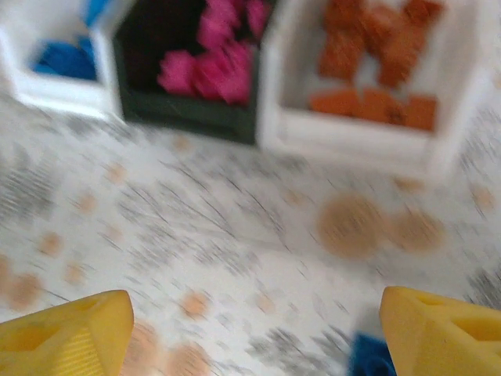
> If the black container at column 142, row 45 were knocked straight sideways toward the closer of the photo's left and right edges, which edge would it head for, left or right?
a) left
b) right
a
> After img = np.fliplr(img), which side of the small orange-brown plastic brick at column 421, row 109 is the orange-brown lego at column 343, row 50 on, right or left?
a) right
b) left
a
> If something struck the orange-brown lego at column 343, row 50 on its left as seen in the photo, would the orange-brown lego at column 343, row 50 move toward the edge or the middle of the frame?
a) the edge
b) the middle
a
